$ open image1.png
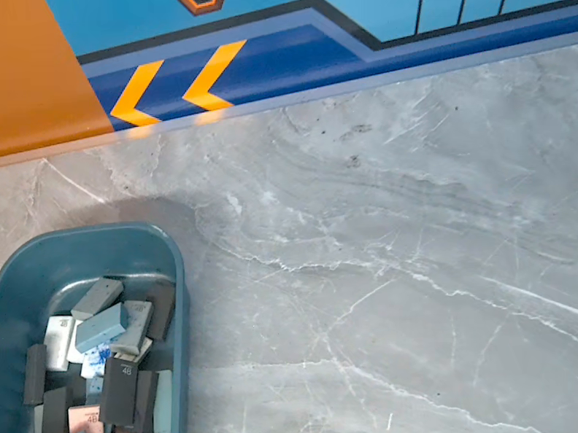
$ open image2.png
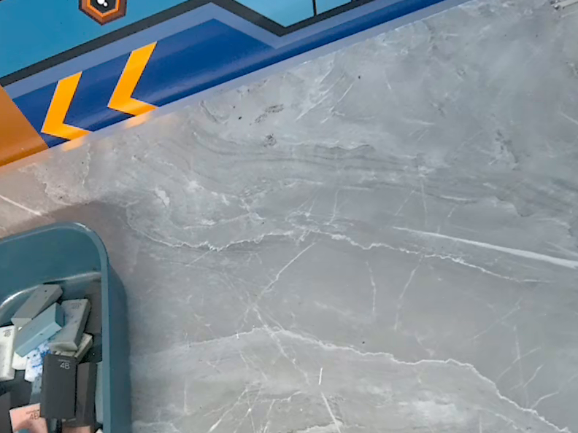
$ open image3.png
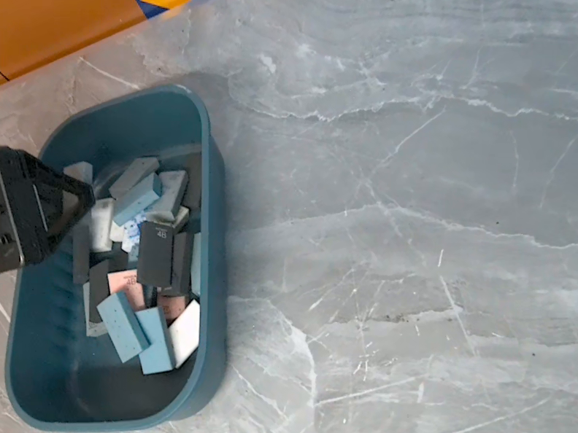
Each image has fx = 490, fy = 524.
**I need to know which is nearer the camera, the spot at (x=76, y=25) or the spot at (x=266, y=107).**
The spot at (x=266, y=107).

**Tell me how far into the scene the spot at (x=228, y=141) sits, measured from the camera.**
43.3 cm.

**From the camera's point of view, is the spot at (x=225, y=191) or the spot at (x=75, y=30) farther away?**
The spot at (x=75, y=30).

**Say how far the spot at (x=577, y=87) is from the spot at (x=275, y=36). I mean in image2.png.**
27.0 cm.

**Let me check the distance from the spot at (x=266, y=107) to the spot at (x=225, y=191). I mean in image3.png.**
7.7 cm.

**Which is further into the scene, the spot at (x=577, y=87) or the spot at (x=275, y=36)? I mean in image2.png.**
The spot at (x=275, y=36).

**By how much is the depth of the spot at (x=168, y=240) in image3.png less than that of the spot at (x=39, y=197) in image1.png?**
12.3 cm.

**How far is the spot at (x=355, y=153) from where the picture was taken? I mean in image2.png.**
46.1 cm.

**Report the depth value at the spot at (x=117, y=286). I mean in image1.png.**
40.9 cm.

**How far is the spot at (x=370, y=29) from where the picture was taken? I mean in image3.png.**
43.8 cm.

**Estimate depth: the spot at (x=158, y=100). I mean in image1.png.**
53.4 cm.

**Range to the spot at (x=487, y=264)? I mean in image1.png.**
41.3 cm.

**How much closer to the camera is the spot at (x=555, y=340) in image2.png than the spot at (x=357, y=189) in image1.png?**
10.0 cm.

